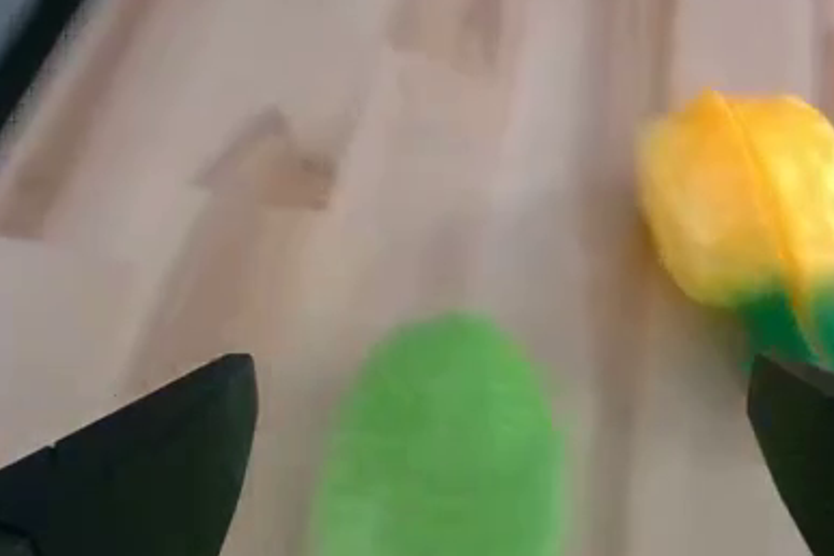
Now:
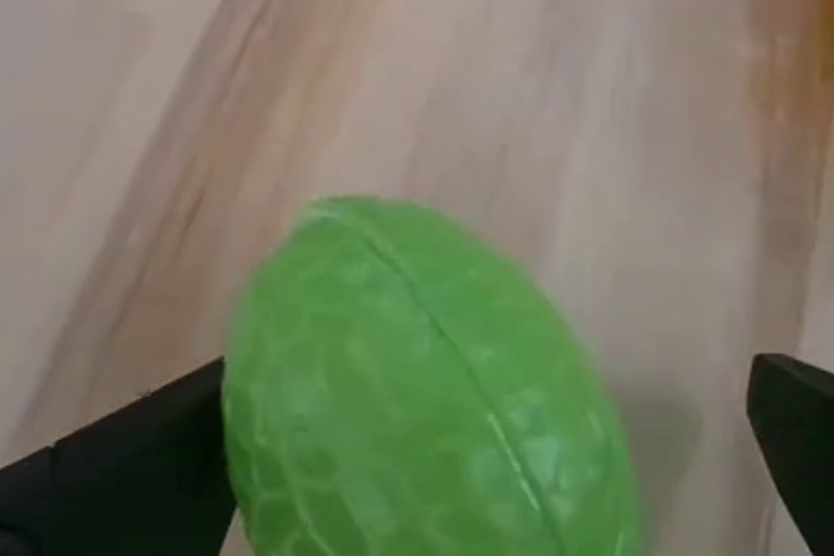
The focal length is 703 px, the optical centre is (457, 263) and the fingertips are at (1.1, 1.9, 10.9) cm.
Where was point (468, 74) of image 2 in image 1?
[378, 291]
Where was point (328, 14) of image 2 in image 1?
[269, 250]
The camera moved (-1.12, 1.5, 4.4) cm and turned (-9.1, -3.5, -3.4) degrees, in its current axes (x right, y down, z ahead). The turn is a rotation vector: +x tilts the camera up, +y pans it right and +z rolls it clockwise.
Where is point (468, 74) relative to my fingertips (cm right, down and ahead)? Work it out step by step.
Same point in image 1: (378, 291)
Lens distortion: small
With the camera's turn undone = (378, 291) rotated by (9.1, 3.5, 3.4) degrees = (423, 176)
Shift in y = 176 − 74 = 102 px
Pixels from centre = 176 − 263 = -87 px
Depth = (focal length × move down − pixels from centre × move ahead) / shift = (703 × 1.5 − (-87) × 4.4) / 102 = (1054.5 − (-382.8)) / 102 = 1437.3 / 102 = 14.1 cm
Right of the camera = (x − centre x) × depth / focal length = (468 − 457) × 14.1 / 703 = 0.2 cm
Down from the camera = (y − centre y) × depth / focal length = (74 − 263) × 14.1 / 703 = -3.8 cm
Offset = (right, down, depth) − fingertips = (0.2, -3.8, 14.1) − (1.1, 1.9, 10.9) = (-0.9, -5.7, 3.2) cm
Between the fingers? no
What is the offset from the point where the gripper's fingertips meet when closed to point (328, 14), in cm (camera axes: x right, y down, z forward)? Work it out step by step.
Same point in image 1: (269, 250)
Lens distortion: small
With the camera's turn undone = (269, 250) rotated by (9.1, 3.5, 3.4) degrees = (316, 128)
Shift in y = 128 − 14 = 114 px
Pixels from centre = 128 − 263 = -135 px
Depth = (focal length × move down − pixels from centre × move ahead) / shift = (703 × 1.5 − (-135) × 4.4) / 114 = (1054.5 − (-594)) / 114 = 1648.5 / 114 = 14.5 cm
Right of the camera = (x − centre x) × depth / focal length = (328 − 457) × 14.5 / 703 = -2.7 cm
Down from the camera = (y − centre y) × depth / focal length = (14 − 263) × 14.5 / 703 = -5.1 cm
Offset = (right, down, depth) − fingertips = (-2.7, -5.1, 14.5) − (1.1, 1.9, 10.9) = (-3.8, -7.0, 3.6) cm
Between the fingers? no
